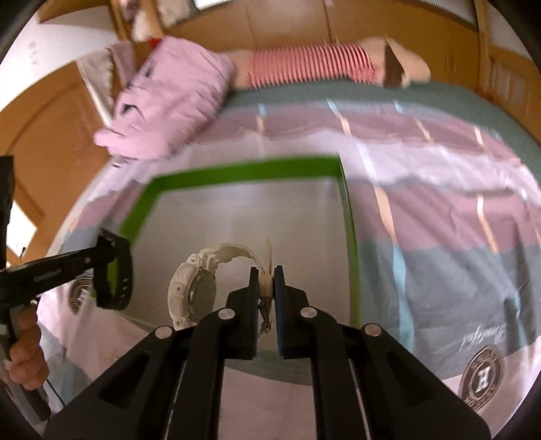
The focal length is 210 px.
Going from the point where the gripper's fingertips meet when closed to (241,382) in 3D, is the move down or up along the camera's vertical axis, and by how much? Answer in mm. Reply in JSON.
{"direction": "down", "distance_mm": 118}

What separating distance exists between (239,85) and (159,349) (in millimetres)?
901

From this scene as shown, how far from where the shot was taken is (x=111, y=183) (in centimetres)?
49.3

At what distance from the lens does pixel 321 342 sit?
0.060 meters

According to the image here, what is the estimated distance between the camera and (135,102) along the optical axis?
0.471 m

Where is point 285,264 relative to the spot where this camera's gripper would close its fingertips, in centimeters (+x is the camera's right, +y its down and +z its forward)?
(1.9, 1.2, 9.8)

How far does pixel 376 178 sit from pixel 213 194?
0.798 ft

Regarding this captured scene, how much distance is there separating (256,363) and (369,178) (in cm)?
28.1

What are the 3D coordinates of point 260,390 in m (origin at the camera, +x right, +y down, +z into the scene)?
(-0.006, 0.157, 0.145)

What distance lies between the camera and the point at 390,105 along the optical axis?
0.431 meters

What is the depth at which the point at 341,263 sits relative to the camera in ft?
0.693

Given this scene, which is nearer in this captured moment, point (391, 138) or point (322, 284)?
point (322, 284)

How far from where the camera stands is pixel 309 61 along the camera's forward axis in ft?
2.141

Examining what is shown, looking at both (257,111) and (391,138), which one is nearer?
(391,138)

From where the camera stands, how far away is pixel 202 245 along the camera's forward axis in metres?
0.269

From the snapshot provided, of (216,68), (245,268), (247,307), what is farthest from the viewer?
(216,68)

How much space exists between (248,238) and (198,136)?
0.396 metres

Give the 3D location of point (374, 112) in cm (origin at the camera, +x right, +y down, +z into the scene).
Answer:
(26.7, -26.7, 41.8)

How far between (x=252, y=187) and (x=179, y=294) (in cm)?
19.5

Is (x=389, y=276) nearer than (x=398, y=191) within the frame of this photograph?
Yes

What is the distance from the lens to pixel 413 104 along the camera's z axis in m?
0.452

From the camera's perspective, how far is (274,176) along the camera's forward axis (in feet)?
0.847

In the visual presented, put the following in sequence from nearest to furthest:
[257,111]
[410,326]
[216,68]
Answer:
[410,326] < [257,111] < [216,68]

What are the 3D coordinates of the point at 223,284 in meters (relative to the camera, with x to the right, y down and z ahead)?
(-0.049, 0.071, 0.220)

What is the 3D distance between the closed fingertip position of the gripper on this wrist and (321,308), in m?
0.091

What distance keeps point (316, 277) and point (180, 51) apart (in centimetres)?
80.4

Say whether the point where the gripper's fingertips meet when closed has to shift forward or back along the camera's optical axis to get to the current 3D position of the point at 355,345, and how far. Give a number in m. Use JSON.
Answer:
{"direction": "back", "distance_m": 0.067}
